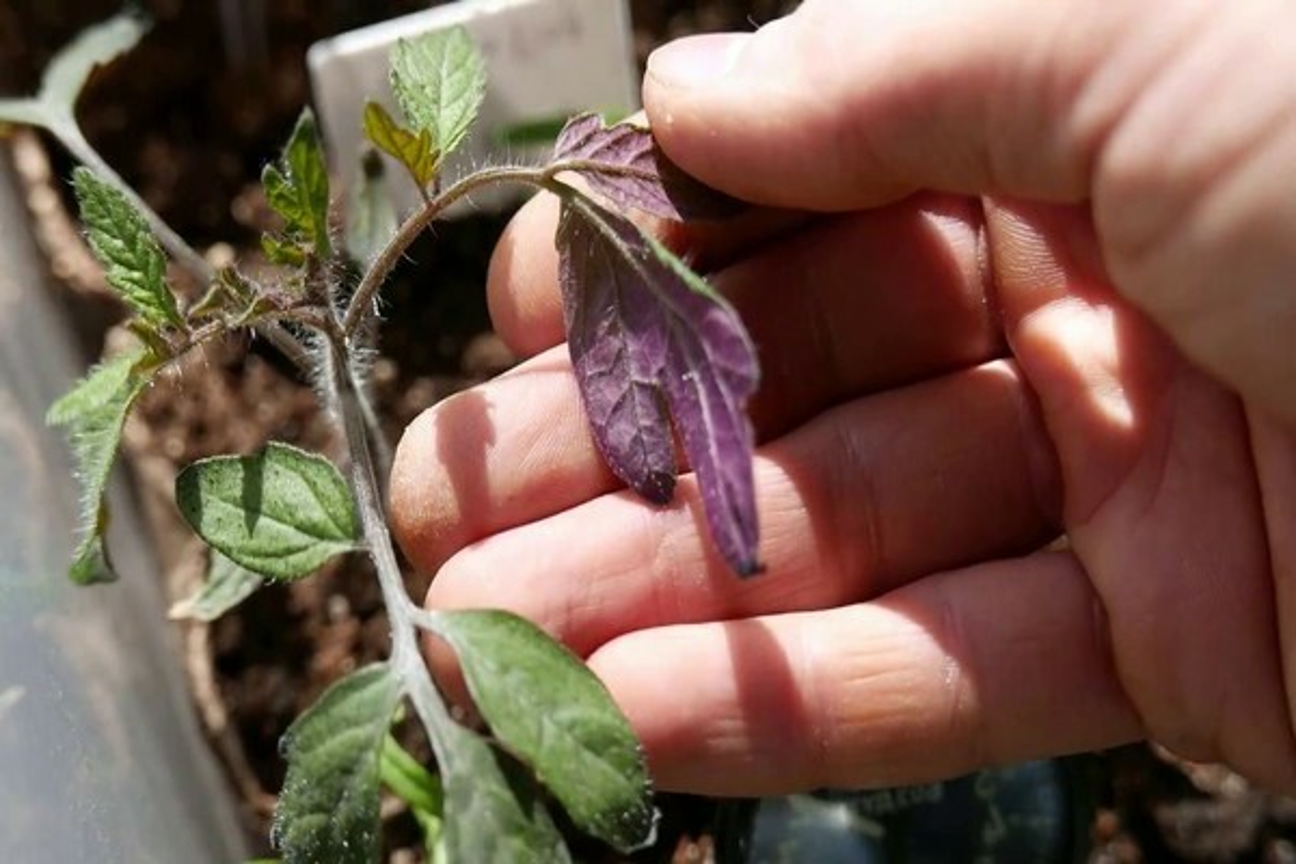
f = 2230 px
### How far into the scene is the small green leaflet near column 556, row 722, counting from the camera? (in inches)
8.7 inches

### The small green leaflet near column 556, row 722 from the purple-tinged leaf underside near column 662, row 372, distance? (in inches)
1.6 inches

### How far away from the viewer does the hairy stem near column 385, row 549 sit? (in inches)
9.6 inches

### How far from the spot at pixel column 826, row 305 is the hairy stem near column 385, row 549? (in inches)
2.6 inches

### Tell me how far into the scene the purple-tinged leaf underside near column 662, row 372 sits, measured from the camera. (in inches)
9.3 inches

